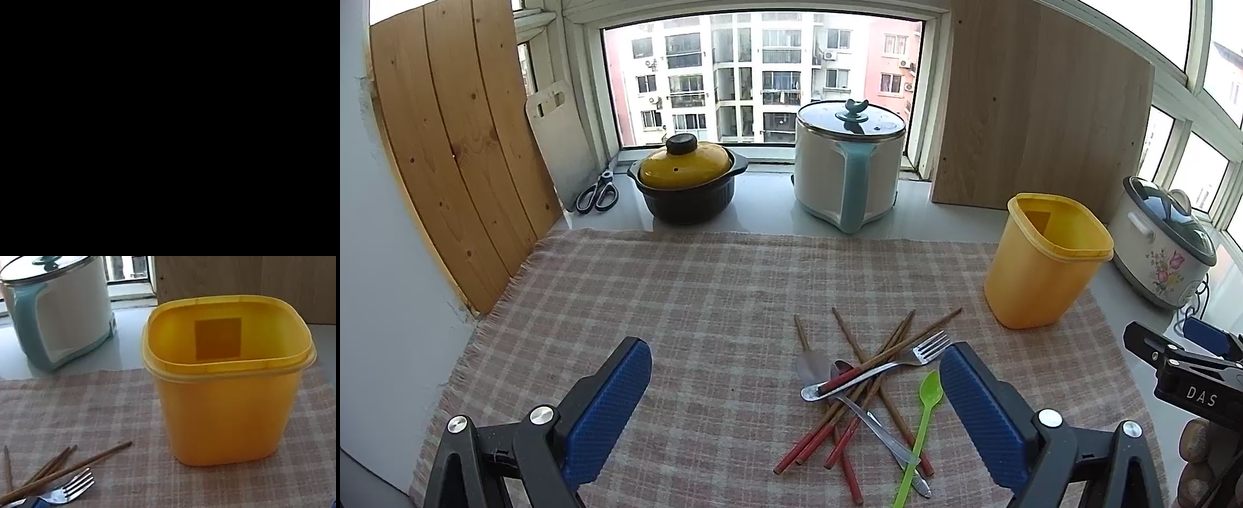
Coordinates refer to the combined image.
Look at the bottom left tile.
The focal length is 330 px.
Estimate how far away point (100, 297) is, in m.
0.48
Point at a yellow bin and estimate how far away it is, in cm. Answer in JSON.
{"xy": [225, 412], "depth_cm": 27.8}
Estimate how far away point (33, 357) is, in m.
0.42
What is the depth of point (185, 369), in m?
0.24
